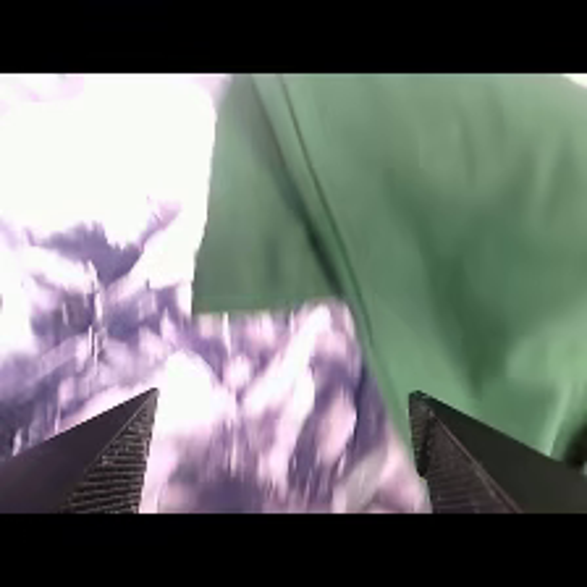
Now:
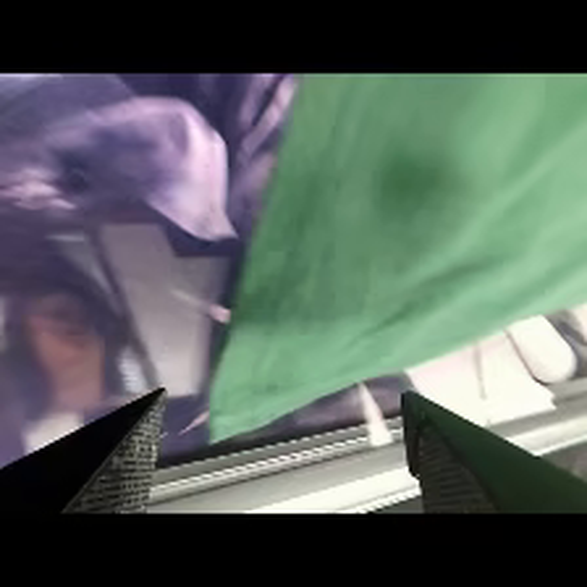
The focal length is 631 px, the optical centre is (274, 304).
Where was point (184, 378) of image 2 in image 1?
out of view
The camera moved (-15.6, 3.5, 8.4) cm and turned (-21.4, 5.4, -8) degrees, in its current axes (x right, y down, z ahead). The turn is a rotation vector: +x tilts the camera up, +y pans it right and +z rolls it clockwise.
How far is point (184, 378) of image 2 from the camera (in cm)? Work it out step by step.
Match in image 1: out of view, so can't triangulate
Depth ≈ 20.7 cm
